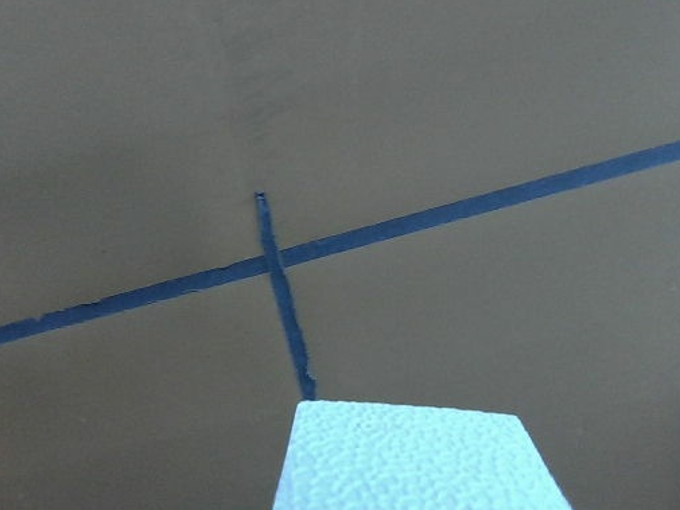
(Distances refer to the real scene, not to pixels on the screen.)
<question>For the log: distance between the point at (23, 146) and the point at (484, 499)? Reply in plain English.</question>
<answer>Roughly 31.9 centimeters in a straight line.</answer>
<question>How far is it from the point at (488, 450) over to the point at (571, 167)? Reply in plain English.</question>
<answer>My estimate is 24.6 centimeters.</answer>
<question>What depth would a depth sensor at the camera report for the point at (61, 411)? Reply in plain English.</question>
<answer>35.3 centimeters, roughly.</answer>
<question>depth of the point at (488, 450)
Reply in plain English.</question>
<answer>11.0 centimeters.</answer>
